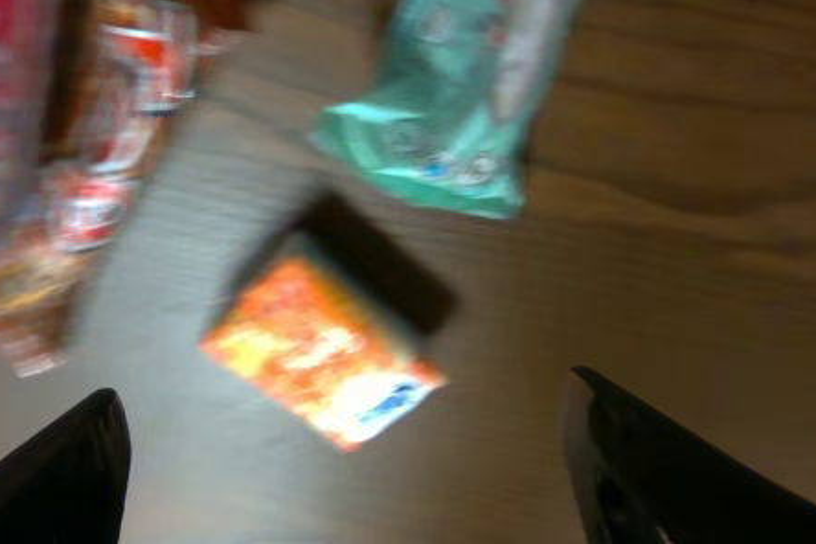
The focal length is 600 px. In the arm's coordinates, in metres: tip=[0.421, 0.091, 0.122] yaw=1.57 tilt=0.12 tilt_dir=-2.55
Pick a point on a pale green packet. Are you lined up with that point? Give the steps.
Pale green packet: pixel (429, 133)
Where the gripper would land: (353, 194)
Error right in the image ≈ 0.021 m
Error up in the image ≈ 0.032 m
Image right, in the arm's axes = (cos(yaw), sin(yaw)) = (cos(1.57), sin(1.57)) = (0.001, 1.000)
Image up, in the arm's axes = (-sin(yaw), cos(yaw)) = (-1.000, 0.001)
Move = error right × image right + error up × image up = 0.021 × (0.001, 1.000) + 0.032 × (-1.000, 0.001) = (-0.032, 0.021) m
Goal = tip + move = (0.421, 0.091) + (-0.032, 0.021) = (0.389, 0.112) m
Distance to move = √((-0.032)² + 0.021²) = 0.038 m
Lined up (within 0.02 m)? 0.038 ≥ 0.02, so no
